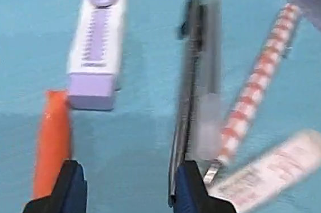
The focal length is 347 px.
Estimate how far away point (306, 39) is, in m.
0.183
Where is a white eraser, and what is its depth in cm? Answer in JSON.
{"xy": [274, 170], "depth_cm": 13.5}
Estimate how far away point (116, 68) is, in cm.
15.4
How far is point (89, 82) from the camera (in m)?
0.149
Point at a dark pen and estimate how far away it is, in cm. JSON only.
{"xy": [189, 83], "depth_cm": 16.3}
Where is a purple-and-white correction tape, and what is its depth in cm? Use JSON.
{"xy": [96, 48], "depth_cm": 15.8}
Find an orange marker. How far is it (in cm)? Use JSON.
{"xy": [52, 141], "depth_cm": 13.3}
